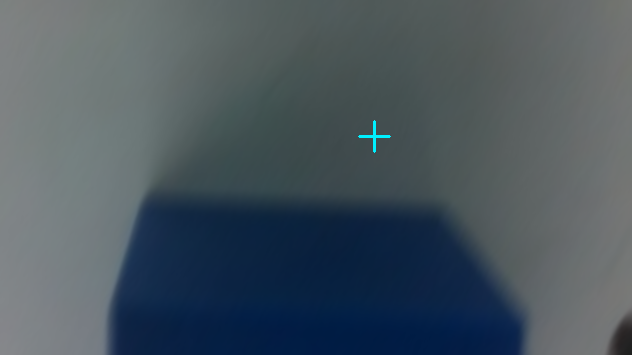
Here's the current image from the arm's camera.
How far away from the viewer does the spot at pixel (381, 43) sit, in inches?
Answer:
6.7
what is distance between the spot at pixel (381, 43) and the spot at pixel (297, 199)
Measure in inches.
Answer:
1.2
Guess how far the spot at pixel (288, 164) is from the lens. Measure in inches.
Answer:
7.0
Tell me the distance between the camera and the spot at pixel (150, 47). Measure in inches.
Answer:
6.6
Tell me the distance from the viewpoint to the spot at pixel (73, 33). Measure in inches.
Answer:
6.5
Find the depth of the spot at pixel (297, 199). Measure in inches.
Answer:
7.1
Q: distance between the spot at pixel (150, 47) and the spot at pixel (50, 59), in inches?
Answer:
0.6
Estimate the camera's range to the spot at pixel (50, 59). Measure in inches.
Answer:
6.6
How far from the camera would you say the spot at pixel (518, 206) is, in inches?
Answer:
7.1
